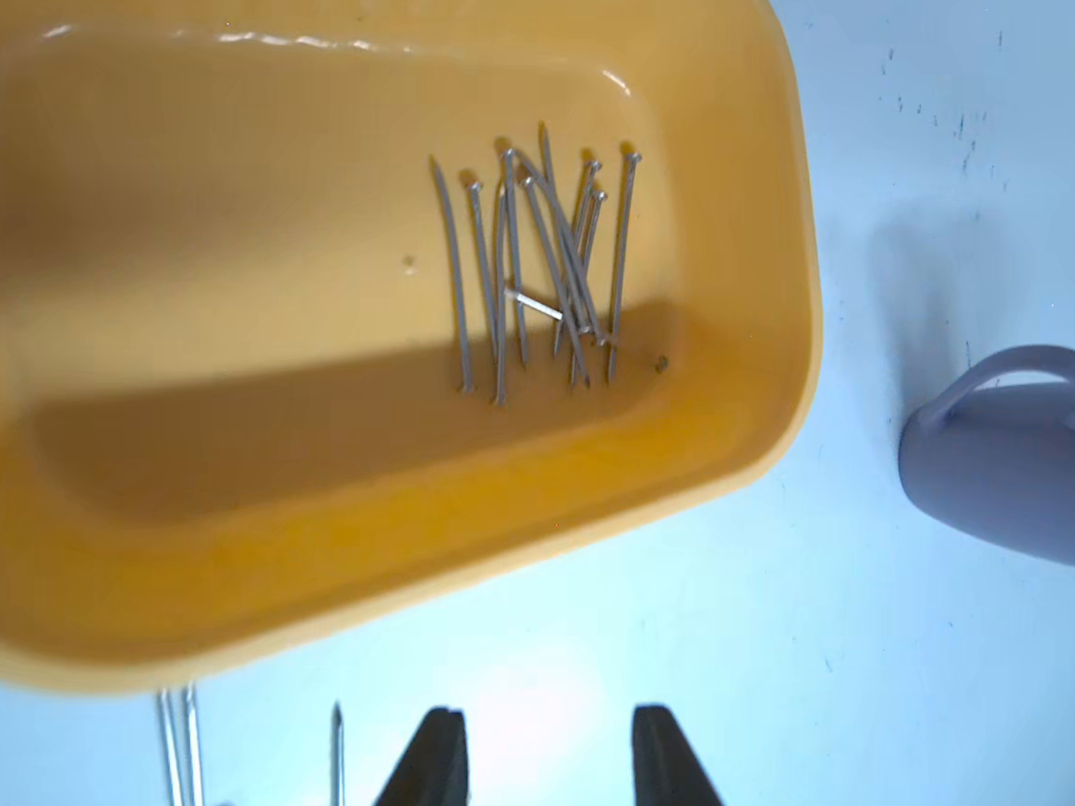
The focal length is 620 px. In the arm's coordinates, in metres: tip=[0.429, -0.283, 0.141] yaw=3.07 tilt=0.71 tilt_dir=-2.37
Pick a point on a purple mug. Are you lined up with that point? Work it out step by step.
Purple mug: pixel (1025, 463)
Where the gripper would land, going straight down: (371, 561)
Offset right in the image ≈ 0.270 m
Offset up in the image ≈ 0.023 m
Image right, in the arm's axes = (cos(yaw), sin(yaw)) = (cos(3.07), sin(3.07)) = (-0.997, 0.072)
Image up, in the arm's axes = (-sin(yaw), cos(yaw)) = (-0.072, -0.997)
Move = offset right · image right + offset up · image up = 0.270 · (-0.997, 0.072) + 0.023 · (-0.072, -0.997) = (-0.271, -0.003) m
New position = tip + move = (0.429, -0.283) + (-0.271, -0.003) = (0.158, -0.286) m
Distance to move = √((-0.271)² + (-0.003)²) = 0.271 m
Lined up (within 0.02 m)? 0.271 ≥ 0.02, so no
